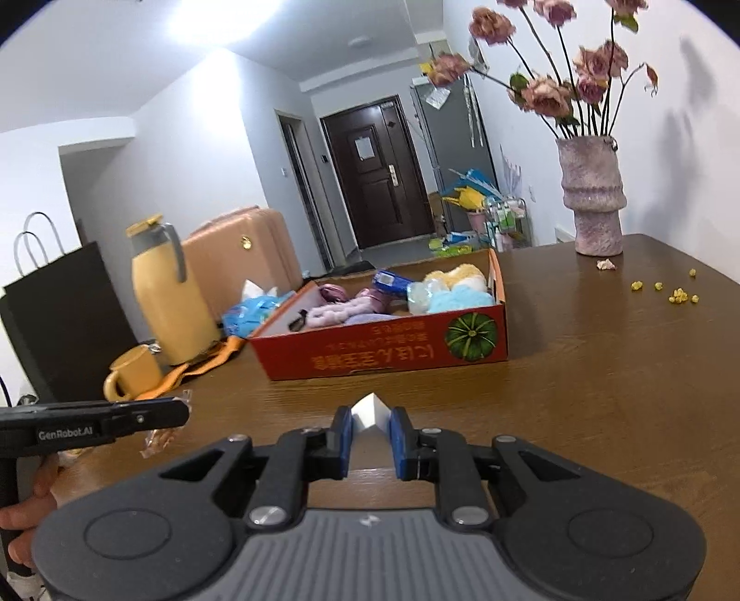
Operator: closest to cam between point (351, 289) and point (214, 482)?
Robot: Point (214, 482).
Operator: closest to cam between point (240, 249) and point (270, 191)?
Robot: Point (240, 249).
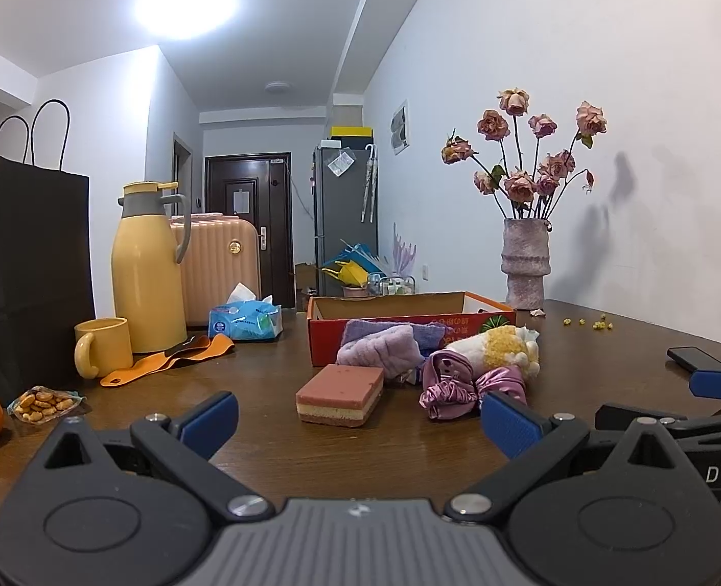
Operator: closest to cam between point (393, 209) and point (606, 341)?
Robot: Point (606, 341).
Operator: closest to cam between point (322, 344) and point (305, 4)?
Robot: Point (322, 344).
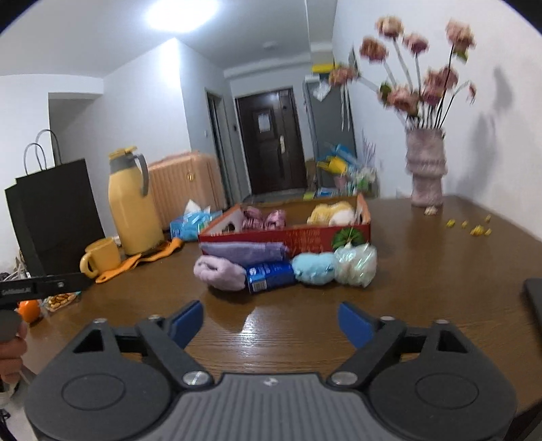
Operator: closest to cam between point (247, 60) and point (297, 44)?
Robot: Point (297, 44).
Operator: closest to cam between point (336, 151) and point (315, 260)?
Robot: Point (315, 260).
